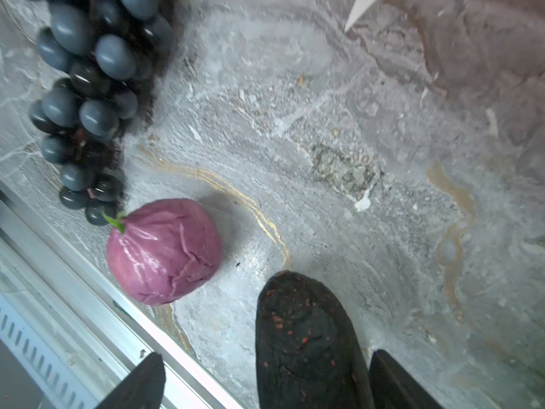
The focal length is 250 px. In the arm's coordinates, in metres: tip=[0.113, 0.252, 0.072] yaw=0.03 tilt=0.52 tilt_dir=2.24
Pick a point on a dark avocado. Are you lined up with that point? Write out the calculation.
Dark avocado: pixel (308, 352)
Where the gripper would land: (272, 346)
Offset right in the image ≈ 0.015 m
Offset up in the image ≈ 0.000 m
Image right, in the arm's axes = (cos(yaw), sin(yaw)) = (cos(0.03), sin(0.03)) = (1.000, 0.030)
Image up, in the arm's axes = (-sin(yaw), cos(yaw)) = (-0.030, 1.000)
Move = offset right * image right + offset up * image up = 0.015 * (1.000, 0.030) + 0.000 * (-0.030, 1.000) = (0.015, 0.000) m
Target = tip + move = (0.113, 0.252) + (0.015, 0.000) = (0.128, 0.252) m
Distance to move = sqrt(0.015^2 + 0.000^2) = 0.015 m
Lined up (within 0.02 m)? 0.015 < 0.02, so yes
